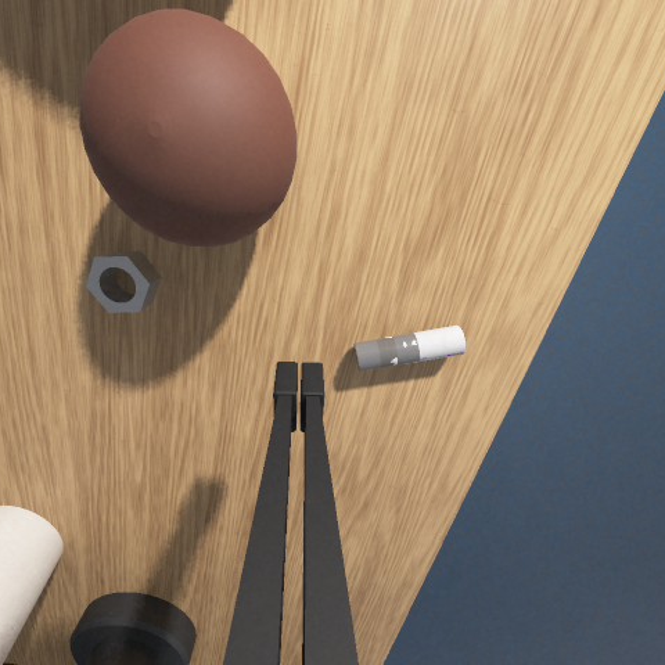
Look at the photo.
With respect to the gripper tips, the lateral displacement of the ball is 1 inch to the left.
The horizontal offset in the image from the tool tip to the nut is 4 inches to the left.
The forward offset of the point at column 144, row 247 from the gripper's fingertips along the gripper's axis is 3 inches.
The battery lies ahead of the gripper tips, along the gripper axis, by 2 inches.
The lateral offset of the battery from the gripper fingertips is 2 inches to the right.
From the end effector fingertips to the point at column 143, row 256 it is 4 inches.
